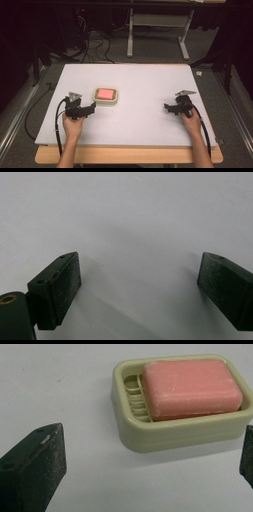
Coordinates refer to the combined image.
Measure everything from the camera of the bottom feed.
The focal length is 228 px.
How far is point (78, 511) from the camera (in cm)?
16.4
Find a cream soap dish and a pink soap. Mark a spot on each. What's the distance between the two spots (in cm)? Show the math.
Cream soap dish: at (181, 431), depth ≈ 18.3 cm
Pink soap: at (191, 388), depth ≈ 18.5 cm
Gap across the image ≈ 3.6 cm
Depth gap = 18.5 − 18.3 = 0.2 cm
Straight-line distance = √(gap across the image² + depth gap²) = √(3.6² + 0.2²) = 3.6 cm
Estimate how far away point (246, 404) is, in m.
0.20
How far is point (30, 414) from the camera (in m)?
0.21
